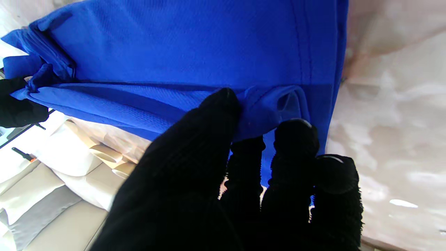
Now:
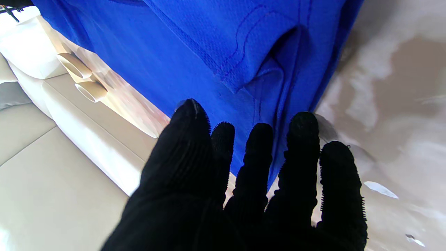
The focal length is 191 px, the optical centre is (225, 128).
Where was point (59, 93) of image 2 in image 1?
[102, 183]
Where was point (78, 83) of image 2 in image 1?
[115, 168]
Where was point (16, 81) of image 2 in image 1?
[64, 184]
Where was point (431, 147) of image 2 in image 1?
[419, 174]
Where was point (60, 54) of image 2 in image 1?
[91, 148]
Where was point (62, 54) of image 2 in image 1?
[93, 147]
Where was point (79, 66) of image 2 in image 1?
[110, 153]
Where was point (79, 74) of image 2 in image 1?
[113, 160]
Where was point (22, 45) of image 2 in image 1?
[60, 151]
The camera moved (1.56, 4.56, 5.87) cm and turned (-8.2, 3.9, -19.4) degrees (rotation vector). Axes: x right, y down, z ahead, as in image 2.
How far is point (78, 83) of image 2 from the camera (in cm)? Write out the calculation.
Match in image 1: (115, 168)
Lens distortion: small
Corrected for the turn = (115, 168) rotated by (8.2, -3.9, 19.4) degrees = (95, 100)
Disparity in x = 95 - 78 = 17 px
Pixels from centre = 95 - 225 = -130 px
Depth = (focal length * move right - pixels from centre * move ahead) / disparity = (191 * 1.56 - (-130) * 5.87) / 17 = (297.96 - (-763.1)) / 17 = 1061.06 / 17 = 62.4 cm
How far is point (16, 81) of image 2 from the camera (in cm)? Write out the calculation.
Match in image 1: (64, 184)
Lens distortion: too large to triangulate
Estimated depth ~ 61.5 cm
